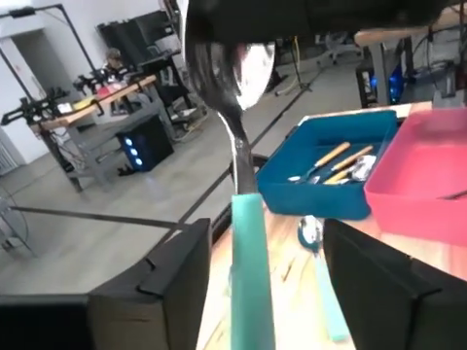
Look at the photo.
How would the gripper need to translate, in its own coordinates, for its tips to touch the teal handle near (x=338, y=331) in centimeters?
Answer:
right 8.8 centimetres, down 19.4 centimetres and forward 14.5 centimetres
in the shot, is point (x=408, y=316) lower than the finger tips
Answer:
yes
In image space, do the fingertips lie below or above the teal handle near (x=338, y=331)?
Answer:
above
